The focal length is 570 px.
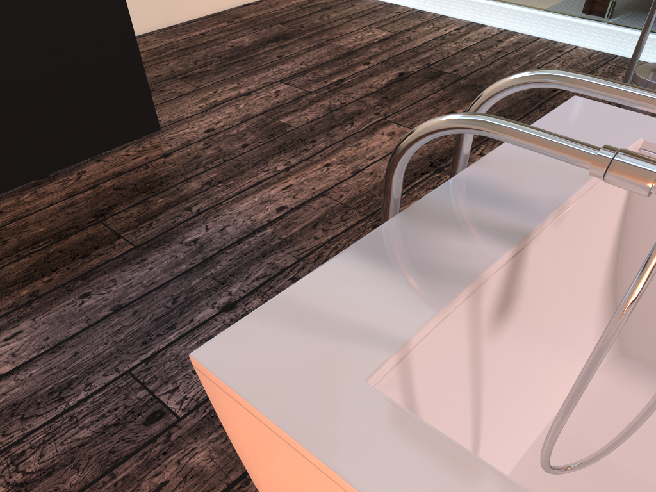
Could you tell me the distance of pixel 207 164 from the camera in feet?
7.00

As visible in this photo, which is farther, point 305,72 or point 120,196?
point 305,72

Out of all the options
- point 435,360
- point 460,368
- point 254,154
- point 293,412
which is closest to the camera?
point 293,412

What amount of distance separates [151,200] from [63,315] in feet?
1.85

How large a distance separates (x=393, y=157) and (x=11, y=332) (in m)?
1.27

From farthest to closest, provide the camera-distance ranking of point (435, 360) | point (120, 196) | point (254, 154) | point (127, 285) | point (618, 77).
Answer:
1. point (618, 77)
2. point (254, 154)
3. point (120, 196)
4. point (127, 285)
5. point (435, 360)

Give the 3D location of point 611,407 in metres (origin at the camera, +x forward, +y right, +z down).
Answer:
(0.93, 0.46, 0.23)

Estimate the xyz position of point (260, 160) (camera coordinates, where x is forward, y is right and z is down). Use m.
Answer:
(2.15, -0.26, -0.41)

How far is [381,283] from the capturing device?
0.60 metres

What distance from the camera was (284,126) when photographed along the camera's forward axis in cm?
236

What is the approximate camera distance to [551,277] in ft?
2.52

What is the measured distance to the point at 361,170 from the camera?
6.83ft

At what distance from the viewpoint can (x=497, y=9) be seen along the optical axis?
3226mm

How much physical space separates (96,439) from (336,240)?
0.87 metres

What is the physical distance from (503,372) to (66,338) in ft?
3.81

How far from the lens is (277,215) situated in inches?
73.7

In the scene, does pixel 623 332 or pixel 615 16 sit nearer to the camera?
pixel 623 332

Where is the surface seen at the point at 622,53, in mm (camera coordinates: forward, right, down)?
(2893, 1500, -1097)

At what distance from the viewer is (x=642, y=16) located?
277 centimetres

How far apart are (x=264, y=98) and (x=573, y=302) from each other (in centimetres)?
201

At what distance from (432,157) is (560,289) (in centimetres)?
141

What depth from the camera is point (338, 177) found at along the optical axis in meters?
2.05

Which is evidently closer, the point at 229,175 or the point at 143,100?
the point at 229,175
